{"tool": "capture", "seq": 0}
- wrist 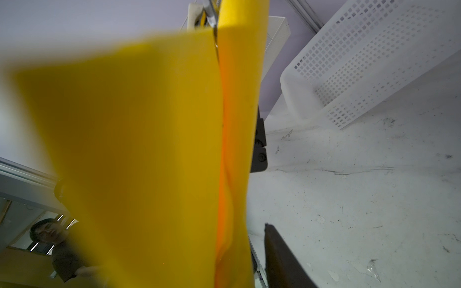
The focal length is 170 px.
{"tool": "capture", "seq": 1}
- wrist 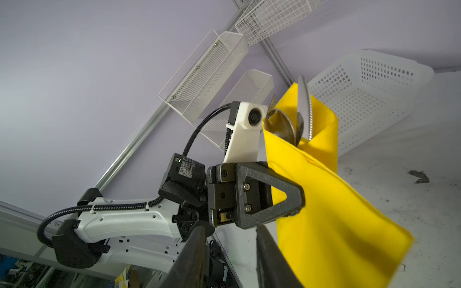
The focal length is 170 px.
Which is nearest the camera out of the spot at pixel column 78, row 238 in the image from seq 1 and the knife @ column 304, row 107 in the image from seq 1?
The knife @ column 304, row 107 in the image from seq 1.
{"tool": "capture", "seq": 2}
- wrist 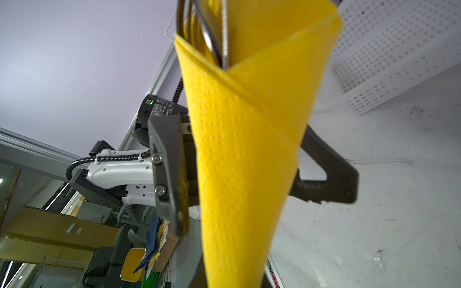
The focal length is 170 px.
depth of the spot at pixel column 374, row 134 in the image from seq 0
Roughly 13.1 inches.
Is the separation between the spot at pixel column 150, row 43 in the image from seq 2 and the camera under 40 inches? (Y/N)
Y.
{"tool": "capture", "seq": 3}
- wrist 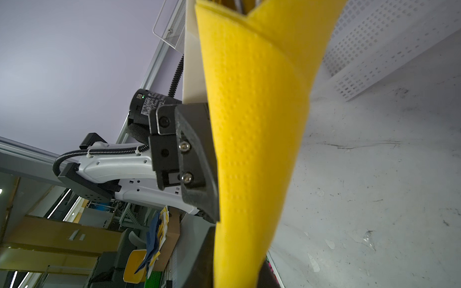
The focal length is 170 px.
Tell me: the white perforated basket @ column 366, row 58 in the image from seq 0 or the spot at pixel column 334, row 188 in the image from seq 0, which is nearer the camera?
The spot at pixel column 334, row 188 in the image from seq 0.
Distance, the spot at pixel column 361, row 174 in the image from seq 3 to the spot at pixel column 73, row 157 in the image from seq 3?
Roughly 21.4 inches.
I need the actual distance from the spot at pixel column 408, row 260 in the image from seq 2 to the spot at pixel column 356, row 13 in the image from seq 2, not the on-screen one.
Roughly 18.8 inches.
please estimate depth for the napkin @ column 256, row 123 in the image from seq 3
Roughly 2.0 inches.
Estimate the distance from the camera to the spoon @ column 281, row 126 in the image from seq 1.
Roughly 6.6 inches.
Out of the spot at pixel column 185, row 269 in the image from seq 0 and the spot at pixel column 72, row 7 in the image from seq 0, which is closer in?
The spot at pixel column 185, row 269 in the image from seq 0.
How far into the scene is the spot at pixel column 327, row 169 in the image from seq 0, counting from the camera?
Roughly 15.0 inches.
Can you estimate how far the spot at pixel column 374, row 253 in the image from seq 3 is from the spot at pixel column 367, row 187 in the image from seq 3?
Roughly 3.6 inches.
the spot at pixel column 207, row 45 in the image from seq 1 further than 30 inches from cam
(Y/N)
N.
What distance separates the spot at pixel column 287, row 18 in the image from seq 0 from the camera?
Roughly 25.6 inches.
